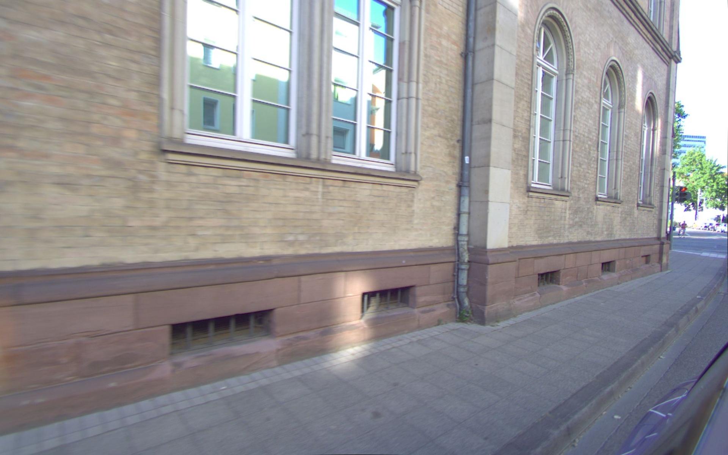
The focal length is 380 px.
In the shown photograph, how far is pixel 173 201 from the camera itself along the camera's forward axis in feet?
9.25

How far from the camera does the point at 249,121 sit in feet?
11.7

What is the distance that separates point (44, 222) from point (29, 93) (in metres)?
0.76

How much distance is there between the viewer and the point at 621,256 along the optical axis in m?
8.34

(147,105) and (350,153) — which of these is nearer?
(147,105)

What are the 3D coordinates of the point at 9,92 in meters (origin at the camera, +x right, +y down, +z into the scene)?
(-2.06, -0.74, 2.21)

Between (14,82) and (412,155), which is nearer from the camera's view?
(14,82)

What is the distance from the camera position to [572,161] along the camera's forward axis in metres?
6.59

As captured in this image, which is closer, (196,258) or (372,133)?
(196,258)

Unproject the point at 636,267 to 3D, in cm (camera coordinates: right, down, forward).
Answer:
(658, 101, 894)

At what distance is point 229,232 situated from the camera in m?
3.09

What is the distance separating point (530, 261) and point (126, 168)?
17.2ft

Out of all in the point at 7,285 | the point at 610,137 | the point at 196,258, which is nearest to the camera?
the point at 7,285

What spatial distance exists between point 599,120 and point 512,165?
11.9 feet

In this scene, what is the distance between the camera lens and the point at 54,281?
7.75 ft

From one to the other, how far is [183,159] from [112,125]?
1.59 feet

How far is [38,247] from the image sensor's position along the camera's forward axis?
7.68ft

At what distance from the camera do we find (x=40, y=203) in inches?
91.4

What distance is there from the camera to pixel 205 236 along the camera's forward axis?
2967 mm

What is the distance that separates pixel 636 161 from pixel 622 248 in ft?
7.16

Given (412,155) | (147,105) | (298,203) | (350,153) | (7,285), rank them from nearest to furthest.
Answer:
(7,285) → (147,105) → (298,203) → (350,153) → (412,155)

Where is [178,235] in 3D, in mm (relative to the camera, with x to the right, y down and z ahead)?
(-1372, 92, 2855)

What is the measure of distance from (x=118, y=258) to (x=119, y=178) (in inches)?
20.9
